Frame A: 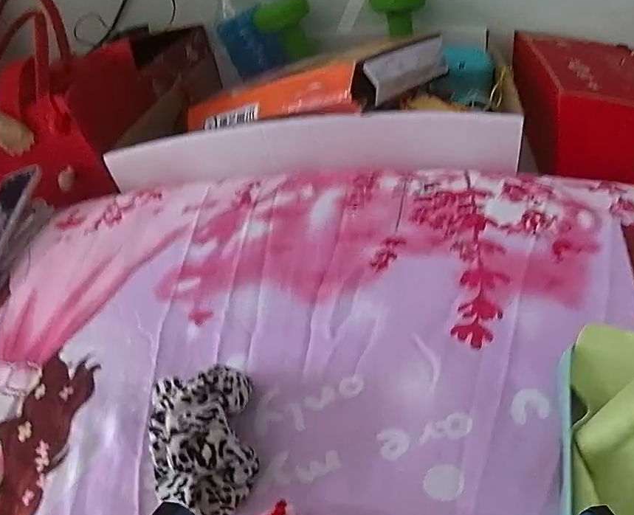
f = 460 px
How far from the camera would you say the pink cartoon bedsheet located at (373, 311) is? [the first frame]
26.6 cm

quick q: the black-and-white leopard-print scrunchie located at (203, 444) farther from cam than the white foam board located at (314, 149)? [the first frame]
No

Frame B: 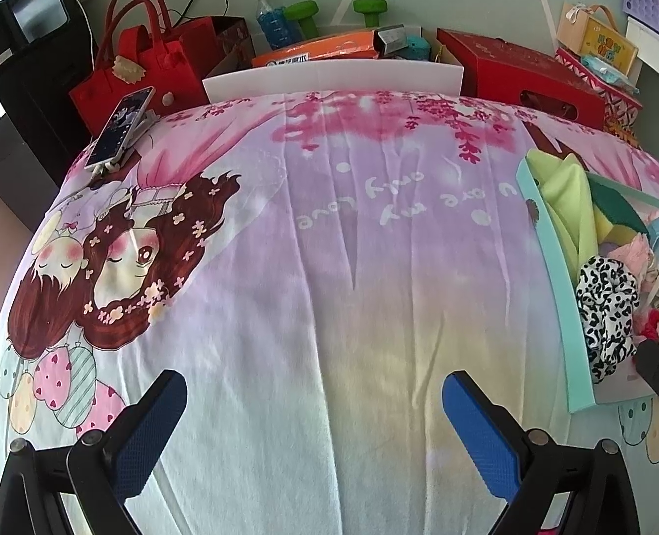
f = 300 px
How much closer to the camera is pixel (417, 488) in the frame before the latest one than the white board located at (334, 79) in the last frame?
21.2 cm

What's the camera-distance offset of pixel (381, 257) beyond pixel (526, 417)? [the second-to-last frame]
10.0 cm

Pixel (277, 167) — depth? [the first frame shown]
41.8 cm

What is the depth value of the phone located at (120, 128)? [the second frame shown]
34.2 cm

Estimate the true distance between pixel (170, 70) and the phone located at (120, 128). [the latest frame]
13.5 cm

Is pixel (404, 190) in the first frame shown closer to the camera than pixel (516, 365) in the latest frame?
No

